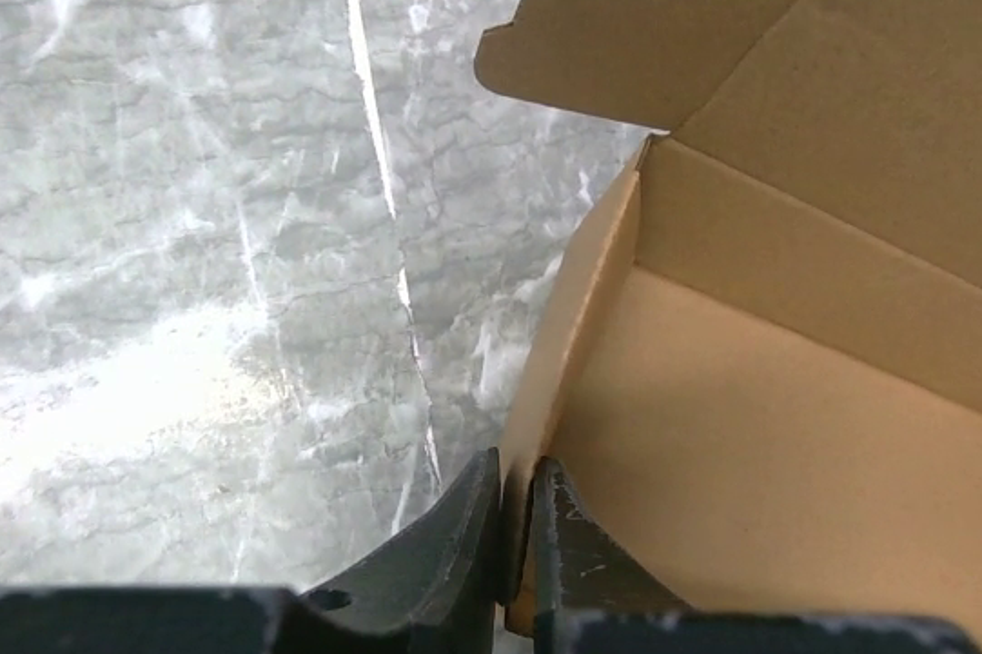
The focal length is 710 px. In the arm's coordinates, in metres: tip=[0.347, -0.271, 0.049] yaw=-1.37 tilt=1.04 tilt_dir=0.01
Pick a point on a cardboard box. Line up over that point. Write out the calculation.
Cardboard box: at (828, 375)
Spot straight below the gripper: (488, 473)
Offset right in the picture ≈ 0.096 m
Offset up in the picture ≈ 0.029 m
Picture right, in the arm's axes = (cos(yaw), sin(yaw)) = (cos(-1.37), sin(-1.37)) = (0.199, -0.980)
Picture up, in the arm's axes = (-sin(yaw), cos(yaw)) = (0.980, 0.199)
Move = offset right × picture right + offset up × picture up = 0.096 × (0.199, -0.980) + 0.029 × (0.980, 0.199) = (0.048, -0.088) m
Target = tip + move = (0.347, -0.271) + (0.048, -0.088) = (0.395, -0.359) m
Length of the move = √(0.048² + (-0.088)²) = 0.100 m
Lined up before moving (within 0.02 m)? 0.100 ≥ 0.02, so no
